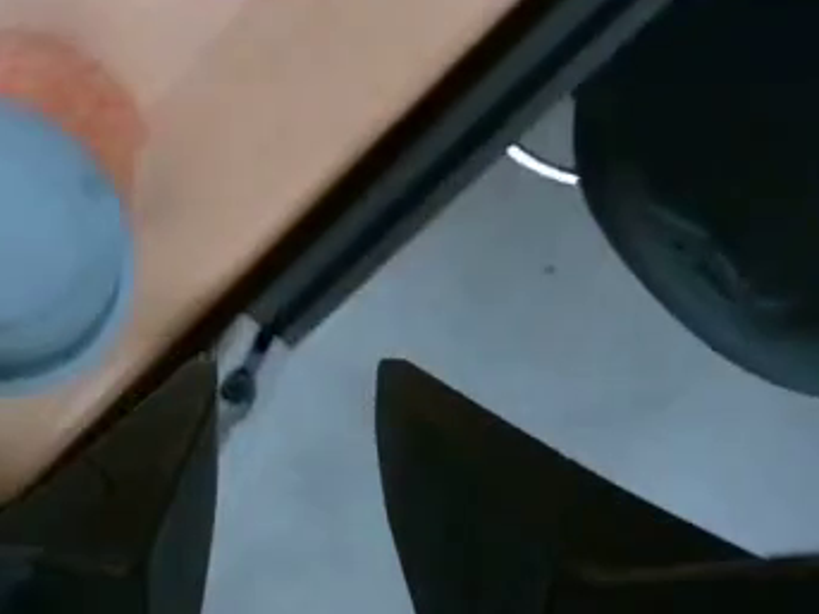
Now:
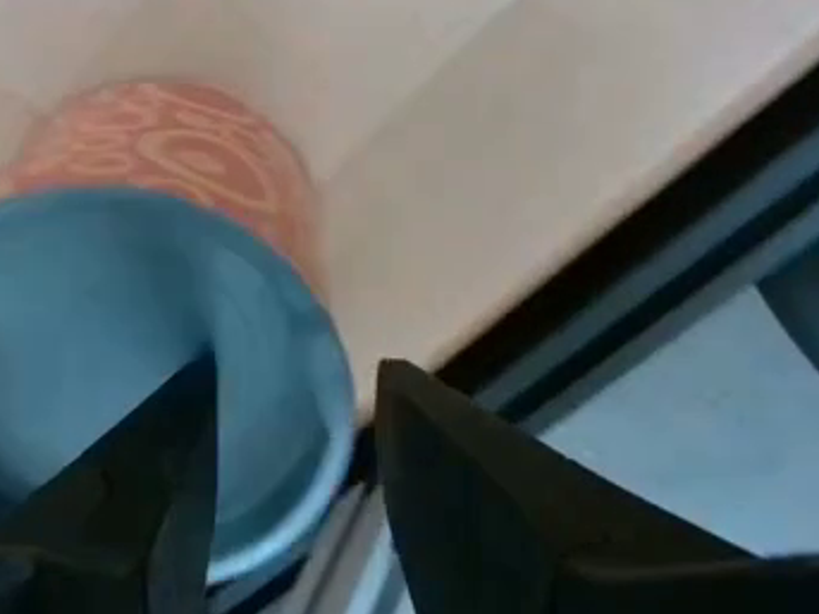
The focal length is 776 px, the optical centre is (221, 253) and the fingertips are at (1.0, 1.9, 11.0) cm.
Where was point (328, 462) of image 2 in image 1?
[116, 307]
